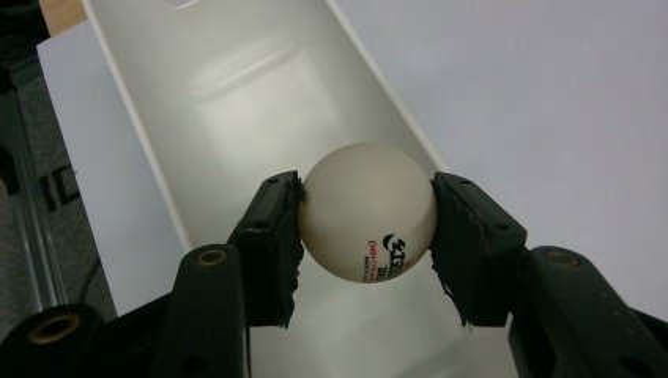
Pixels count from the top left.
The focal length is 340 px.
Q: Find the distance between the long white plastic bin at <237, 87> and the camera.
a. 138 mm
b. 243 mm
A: b
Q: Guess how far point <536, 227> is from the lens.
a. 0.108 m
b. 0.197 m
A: b
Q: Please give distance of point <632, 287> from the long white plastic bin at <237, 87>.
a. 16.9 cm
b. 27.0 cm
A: b
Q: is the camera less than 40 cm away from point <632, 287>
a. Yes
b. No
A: a
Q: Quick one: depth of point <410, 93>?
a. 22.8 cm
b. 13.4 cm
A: a
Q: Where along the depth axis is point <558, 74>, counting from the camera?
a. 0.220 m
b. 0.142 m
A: a
